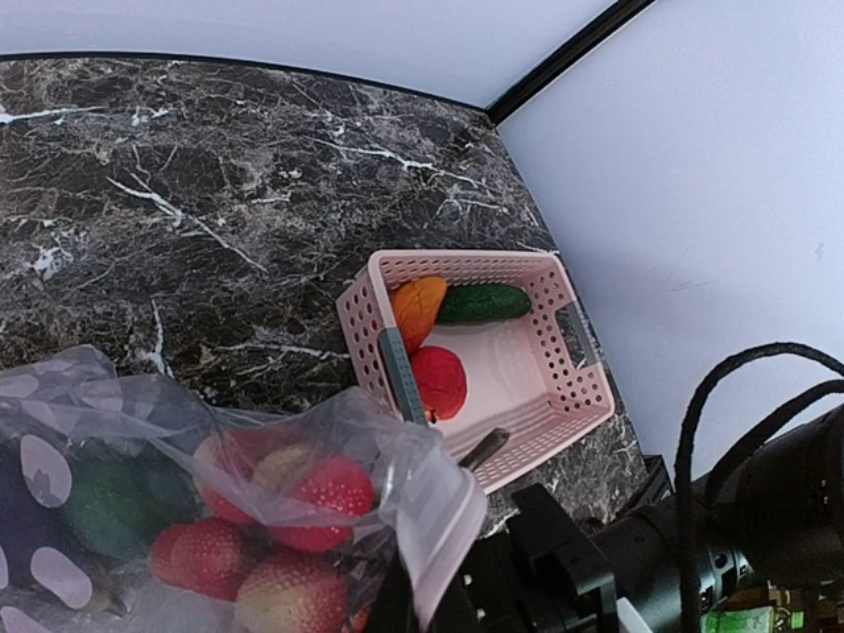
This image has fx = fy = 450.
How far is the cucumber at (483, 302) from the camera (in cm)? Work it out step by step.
True span ≈ 4.3 cm
Opposite edges: (483, 284), (483, 322)
Apparent span = 322 - 284 = 38 px
Distance from the camera = focal length × true span / apparent span = 450 × 4.3 / 38 = 50.9 cm
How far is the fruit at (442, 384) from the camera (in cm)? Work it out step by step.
True span ≈ 6.5 cm
Opposite edges: (431, 347), (452, 417)
Apparent span = √((452 - 431)² + (417 - 347)²) = 73 px
Distance from the camera = focal length × true span / apparent span = 450 × 6.5 / 73 = 40.1 cm
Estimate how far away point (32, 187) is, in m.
0.271
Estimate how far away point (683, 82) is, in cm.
57.7
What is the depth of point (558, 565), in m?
0.120
